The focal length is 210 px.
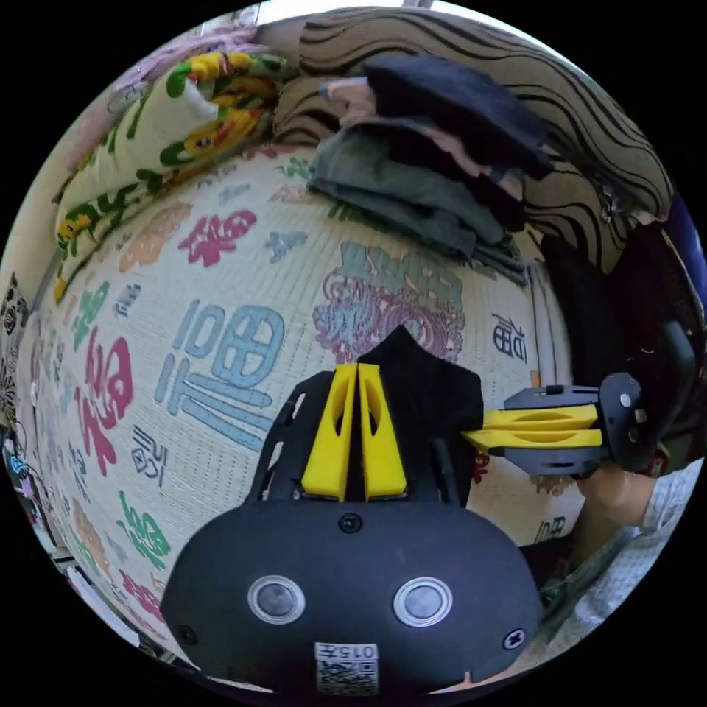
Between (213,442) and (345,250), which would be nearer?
(213,442)

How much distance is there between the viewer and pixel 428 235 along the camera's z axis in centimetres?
27.8

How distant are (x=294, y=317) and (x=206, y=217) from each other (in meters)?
0.332

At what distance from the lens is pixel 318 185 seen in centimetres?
31.5

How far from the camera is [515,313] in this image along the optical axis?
311 mm

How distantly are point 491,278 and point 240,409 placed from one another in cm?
45.9

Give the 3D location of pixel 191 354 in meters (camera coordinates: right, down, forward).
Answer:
(-0.229, -0.009, 0.233)

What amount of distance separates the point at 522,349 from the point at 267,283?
42.7cm

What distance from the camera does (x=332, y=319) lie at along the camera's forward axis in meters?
0.266

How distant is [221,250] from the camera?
279mm

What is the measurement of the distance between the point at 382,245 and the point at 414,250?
0.055 m

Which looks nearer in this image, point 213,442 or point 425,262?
point 213,442

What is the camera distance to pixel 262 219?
0.302 metres

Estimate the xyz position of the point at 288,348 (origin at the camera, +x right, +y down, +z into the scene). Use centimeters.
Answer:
(-8.5, -1.6, 25.0)

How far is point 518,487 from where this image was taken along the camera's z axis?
0.759ft

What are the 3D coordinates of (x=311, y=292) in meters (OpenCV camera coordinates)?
(-0.062, -0.094, 0.273)

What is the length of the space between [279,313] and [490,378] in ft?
1.028

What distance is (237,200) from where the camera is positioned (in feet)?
1.026

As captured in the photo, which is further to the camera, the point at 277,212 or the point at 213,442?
the point at 277,212

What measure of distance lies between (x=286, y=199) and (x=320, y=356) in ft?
1.094

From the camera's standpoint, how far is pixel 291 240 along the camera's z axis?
29.4 centimetres
